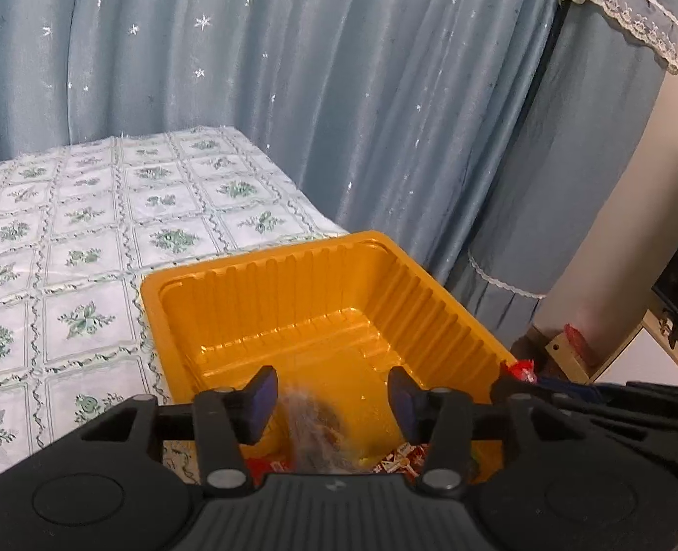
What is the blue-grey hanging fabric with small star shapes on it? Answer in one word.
Curtain
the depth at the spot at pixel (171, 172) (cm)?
~47.1 centimeters
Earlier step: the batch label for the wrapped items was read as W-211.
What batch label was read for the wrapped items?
W-211
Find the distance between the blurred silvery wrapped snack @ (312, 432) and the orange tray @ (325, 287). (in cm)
~12.6 centimeters
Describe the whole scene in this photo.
A black gripper reaches over a deep orange plastic tray that holds a few wrapped items near the gripper. The tray sits by a surface covered with a white cloth patterned with green flowers. Blue-grey curtains with small star shapes hang behind, and part of a wall and some furniture show on the right.
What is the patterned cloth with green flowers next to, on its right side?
The orange plastic tray
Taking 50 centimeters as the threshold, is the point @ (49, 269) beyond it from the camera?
nope
